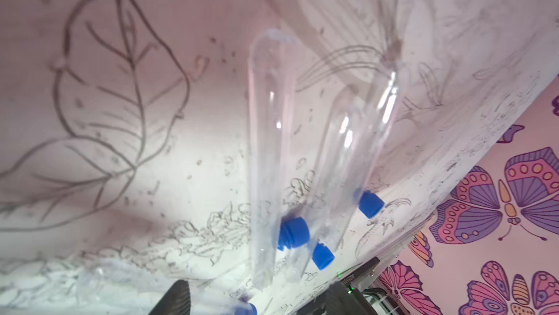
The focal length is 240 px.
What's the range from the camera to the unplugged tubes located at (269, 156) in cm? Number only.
10

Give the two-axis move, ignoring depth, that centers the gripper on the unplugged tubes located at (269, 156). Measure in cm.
right by 0, then up by 4

